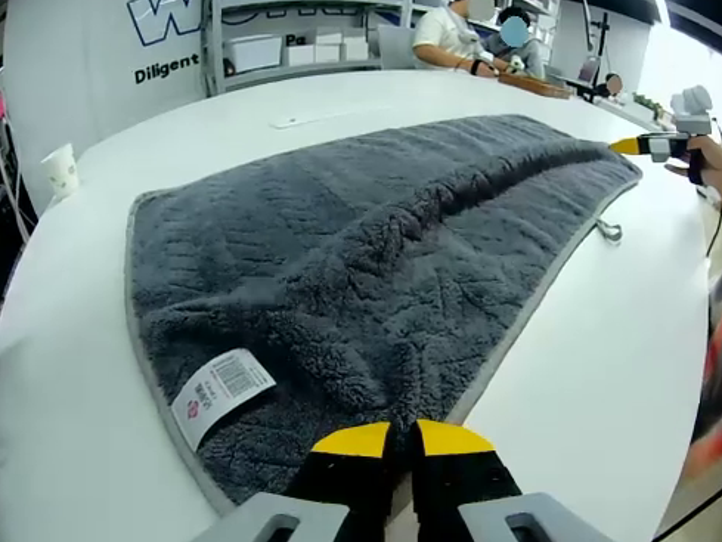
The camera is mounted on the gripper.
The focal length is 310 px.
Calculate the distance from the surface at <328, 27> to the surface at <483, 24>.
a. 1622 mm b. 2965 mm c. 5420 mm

a

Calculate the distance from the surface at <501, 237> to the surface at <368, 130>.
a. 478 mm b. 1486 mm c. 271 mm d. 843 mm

c

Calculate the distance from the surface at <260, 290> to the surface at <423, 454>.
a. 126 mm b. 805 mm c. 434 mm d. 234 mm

a

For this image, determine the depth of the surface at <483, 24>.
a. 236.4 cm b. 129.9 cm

a

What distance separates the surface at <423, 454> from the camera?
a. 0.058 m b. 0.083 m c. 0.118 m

b

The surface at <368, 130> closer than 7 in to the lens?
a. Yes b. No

b

